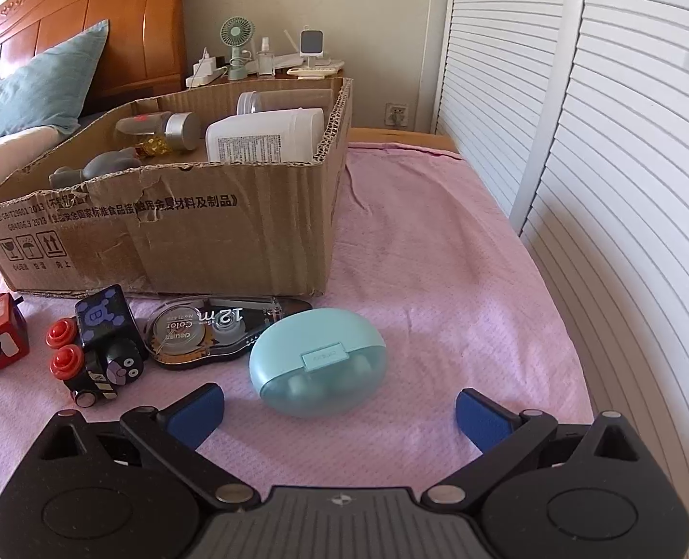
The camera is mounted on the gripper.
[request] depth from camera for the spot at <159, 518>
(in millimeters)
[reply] 43 mm or so.
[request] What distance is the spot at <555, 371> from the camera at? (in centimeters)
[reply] 15.6 cm.
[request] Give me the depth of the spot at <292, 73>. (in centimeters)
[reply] I'd estimate 90.0 cm.
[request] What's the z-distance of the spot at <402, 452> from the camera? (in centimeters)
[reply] The spot at <402, 452> sits about 13.2 cm away.
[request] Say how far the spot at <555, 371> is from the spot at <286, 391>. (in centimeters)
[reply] Estimated: 13.2 cm.
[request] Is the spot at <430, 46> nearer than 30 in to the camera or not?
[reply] no
